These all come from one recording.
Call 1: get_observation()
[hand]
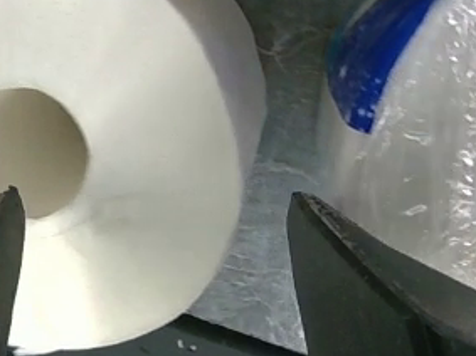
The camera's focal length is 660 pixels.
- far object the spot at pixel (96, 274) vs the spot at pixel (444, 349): The spot at pixel (96, 274).
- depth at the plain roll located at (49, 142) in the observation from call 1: 17 cm.
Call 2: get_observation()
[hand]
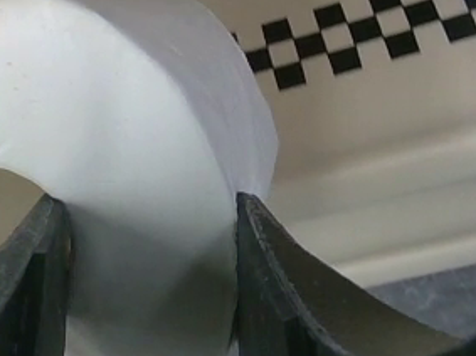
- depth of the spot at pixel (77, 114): 13 cm.
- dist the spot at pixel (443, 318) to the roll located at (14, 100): 40 cm.
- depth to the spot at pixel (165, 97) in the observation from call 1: 15 cm.
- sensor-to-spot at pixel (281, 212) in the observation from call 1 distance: 27 cm.
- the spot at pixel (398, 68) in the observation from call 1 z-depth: 14 cm.
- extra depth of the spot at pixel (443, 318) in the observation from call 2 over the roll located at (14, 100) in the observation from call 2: 34 cm.
